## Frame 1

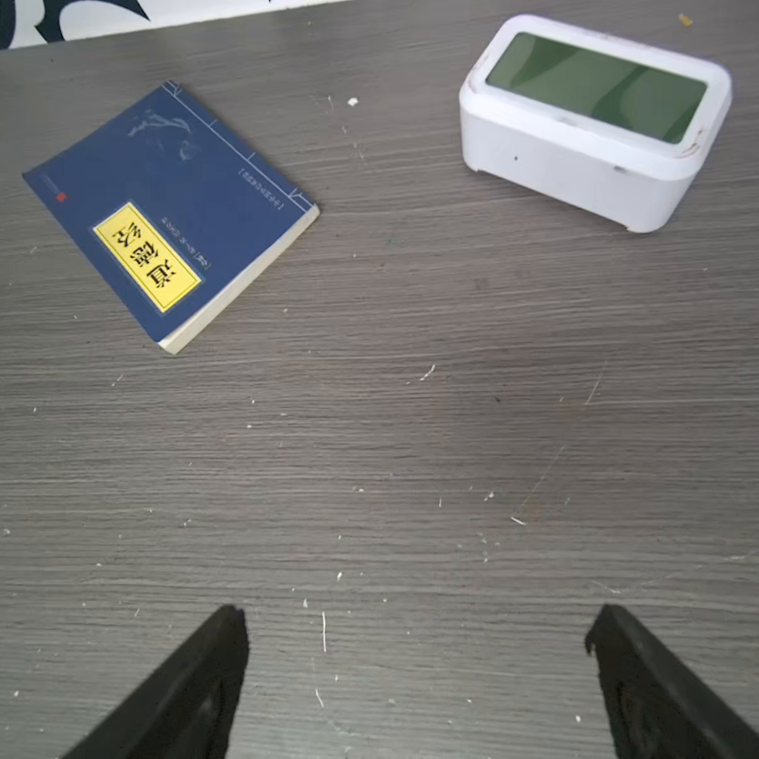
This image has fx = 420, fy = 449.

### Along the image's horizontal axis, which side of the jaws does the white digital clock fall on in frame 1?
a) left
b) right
b

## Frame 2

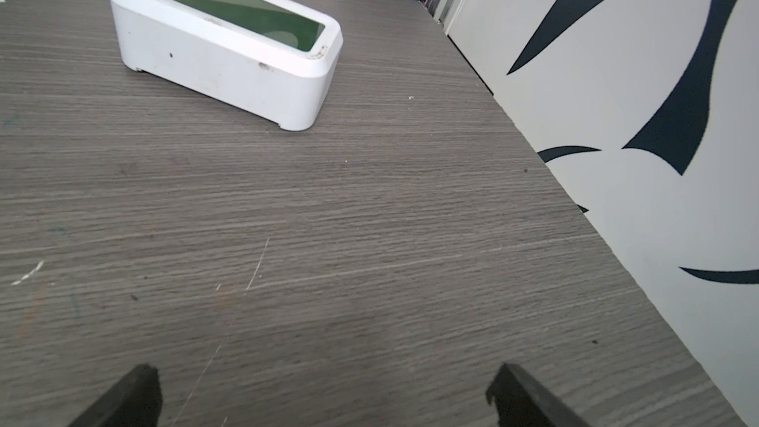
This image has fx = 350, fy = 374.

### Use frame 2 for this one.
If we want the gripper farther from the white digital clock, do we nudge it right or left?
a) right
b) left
a

